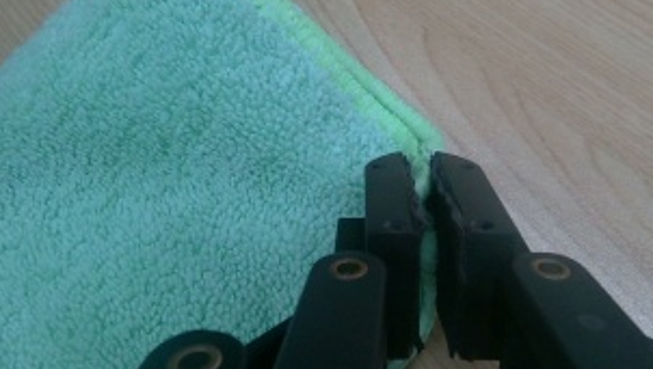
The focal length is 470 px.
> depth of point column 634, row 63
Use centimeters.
Depth: 11.4cm.
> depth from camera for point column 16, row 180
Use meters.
Around 0.114m.
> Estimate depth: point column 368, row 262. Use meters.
0.070m, roughly.
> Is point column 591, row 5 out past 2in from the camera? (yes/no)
Yes.
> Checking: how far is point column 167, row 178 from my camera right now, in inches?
Roughly 4.4in.
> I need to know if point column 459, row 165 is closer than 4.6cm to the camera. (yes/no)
No.
